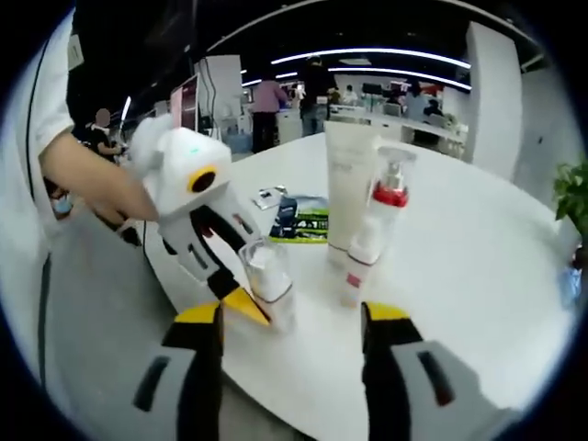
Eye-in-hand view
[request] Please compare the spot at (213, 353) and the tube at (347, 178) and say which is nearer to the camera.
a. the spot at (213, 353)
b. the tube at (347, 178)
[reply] a
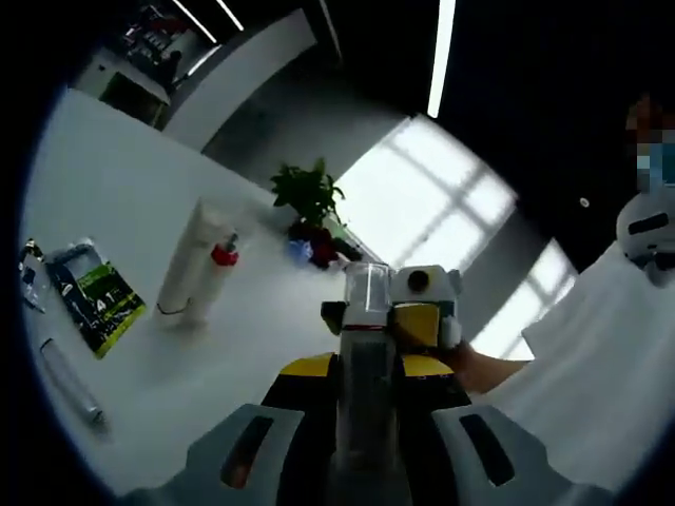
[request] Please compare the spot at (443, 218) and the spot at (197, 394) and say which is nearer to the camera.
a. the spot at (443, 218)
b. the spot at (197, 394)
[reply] b
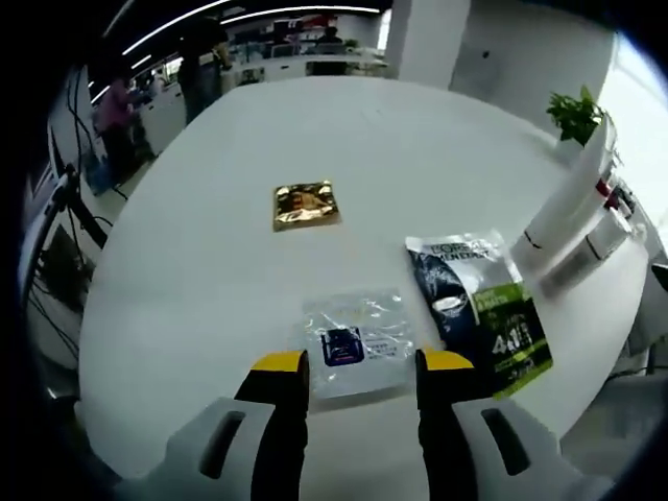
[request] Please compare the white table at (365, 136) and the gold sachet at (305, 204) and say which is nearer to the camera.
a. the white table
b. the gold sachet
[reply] b
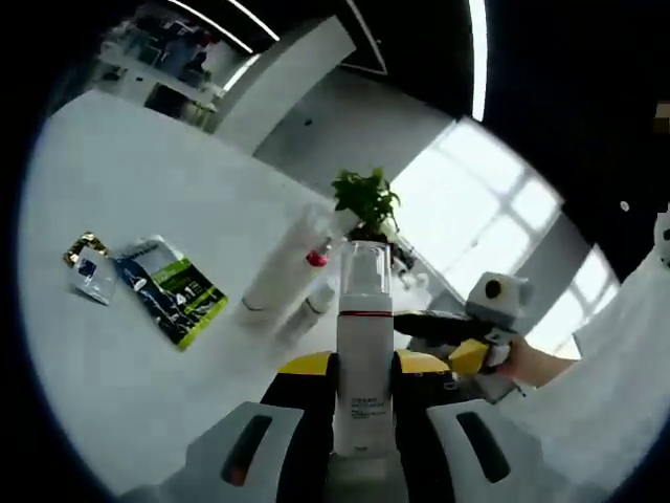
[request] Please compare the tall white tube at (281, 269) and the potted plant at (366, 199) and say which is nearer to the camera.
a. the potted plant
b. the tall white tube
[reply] b
